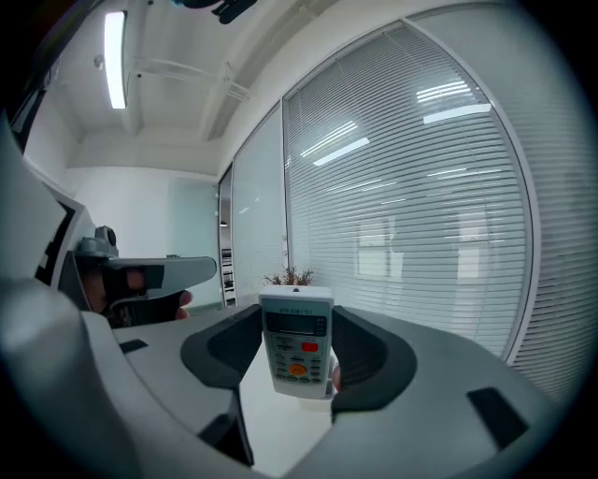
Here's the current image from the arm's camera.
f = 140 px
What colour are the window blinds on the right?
The blinds are white or light grey.

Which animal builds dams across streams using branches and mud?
The beaver

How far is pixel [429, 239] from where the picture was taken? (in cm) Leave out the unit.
37.2

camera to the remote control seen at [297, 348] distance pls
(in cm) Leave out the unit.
8.9

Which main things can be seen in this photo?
A remote control, gripper jaws, blinds, glass panels, a ceiling light and a reddish plant.

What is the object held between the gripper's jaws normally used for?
It is normally used to control an appliance from a distance.

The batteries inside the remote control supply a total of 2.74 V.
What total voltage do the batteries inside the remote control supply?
The batteries supply a total of 2.74 V.

